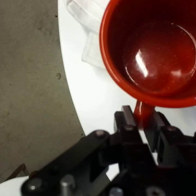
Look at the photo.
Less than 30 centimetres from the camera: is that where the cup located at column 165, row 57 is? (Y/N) Y.
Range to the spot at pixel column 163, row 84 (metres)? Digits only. 0.164
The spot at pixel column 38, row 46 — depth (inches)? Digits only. 46.2
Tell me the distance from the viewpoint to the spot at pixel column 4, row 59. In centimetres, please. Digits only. 127.8
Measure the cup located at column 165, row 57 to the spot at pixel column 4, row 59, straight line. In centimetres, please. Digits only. 130.6
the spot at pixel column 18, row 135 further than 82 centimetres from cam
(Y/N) Y.
